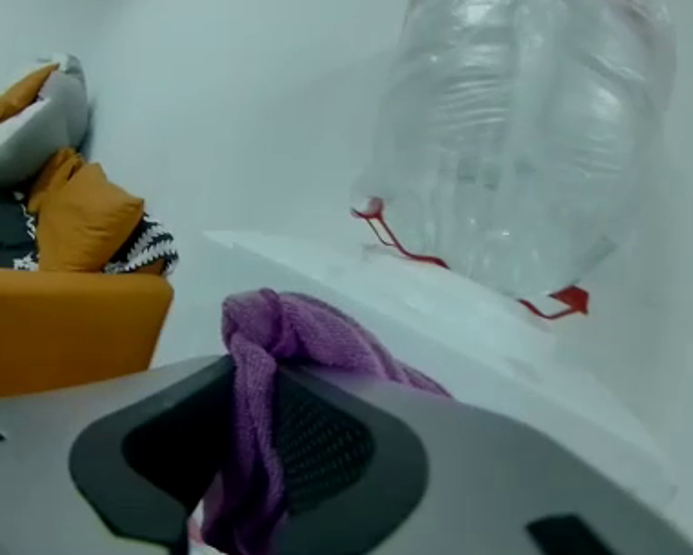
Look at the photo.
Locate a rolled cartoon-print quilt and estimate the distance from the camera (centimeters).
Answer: There isn't a rolled cartoon-print quilt in this view.
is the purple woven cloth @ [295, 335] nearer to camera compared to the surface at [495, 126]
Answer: yes
